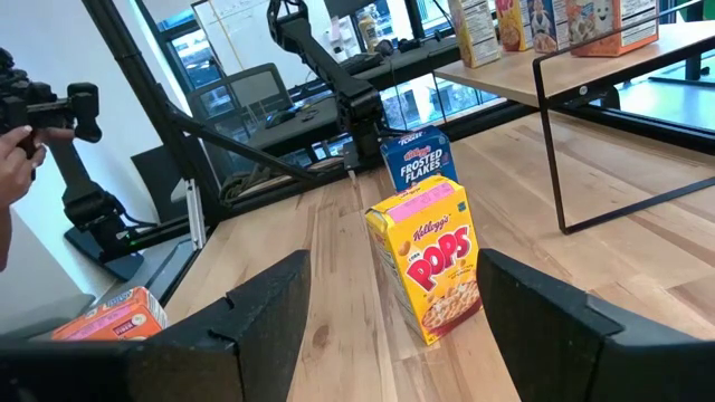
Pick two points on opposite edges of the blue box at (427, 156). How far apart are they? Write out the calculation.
Actual span ≈ 7.6 cm
Opposite edges: (387, 165), (450, 151)
Apparent span = sqrt((450 - 387)^2 + (165 - 151)^2) = 65 px
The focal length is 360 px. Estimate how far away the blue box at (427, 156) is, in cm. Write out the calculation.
Depth = focal length * actual span / apparent span = 360 * 7.6 / 65 = 42.1 cm
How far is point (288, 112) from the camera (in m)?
1.337
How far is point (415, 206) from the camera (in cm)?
27.0
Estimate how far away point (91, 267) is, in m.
2.858
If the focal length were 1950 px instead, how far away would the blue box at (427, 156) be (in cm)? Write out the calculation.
Depth = focal length * actual span / apparent span = 1950 * 7.6 / 65 = 228.0 cm
